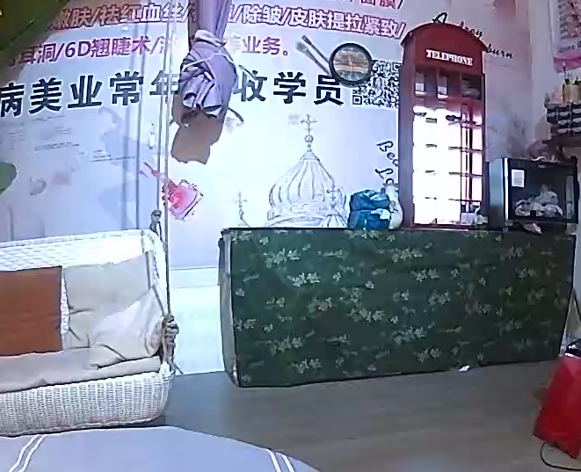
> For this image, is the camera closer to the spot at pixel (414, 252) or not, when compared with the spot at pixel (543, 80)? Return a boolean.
True
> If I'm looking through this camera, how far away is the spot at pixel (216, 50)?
Its depth is about 2.5 m.
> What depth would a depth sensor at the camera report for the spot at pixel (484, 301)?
Around 2.6 m.
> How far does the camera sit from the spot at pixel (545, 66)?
3.1 m, roughly.
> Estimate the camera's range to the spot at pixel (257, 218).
The camera is 2.9 m from the spot at pixel (257, 218).
